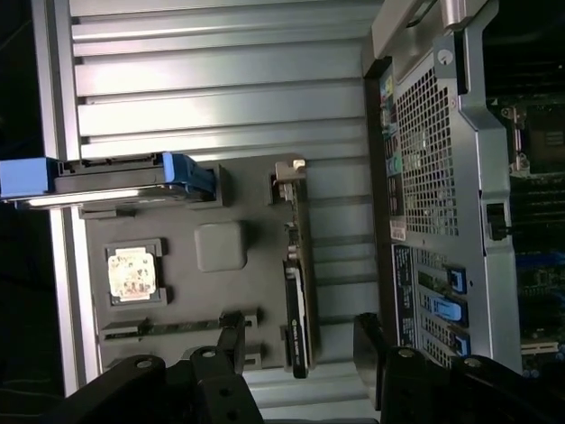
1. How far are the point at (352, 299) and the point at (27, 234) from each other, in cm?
Estimated: 118.8 centimetres.
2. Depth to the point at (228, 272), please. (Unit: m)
The depth is 0.349 metres.
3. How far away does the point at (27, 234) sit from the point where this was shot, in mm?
Depth: 1135 millimetres.
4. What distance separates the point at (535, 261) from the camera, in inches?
13.4 inches, roughly.
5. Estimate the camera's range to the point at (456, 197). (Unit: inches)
Maybe 8.4 inches.
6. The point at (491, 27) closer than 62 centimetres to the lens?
Yes
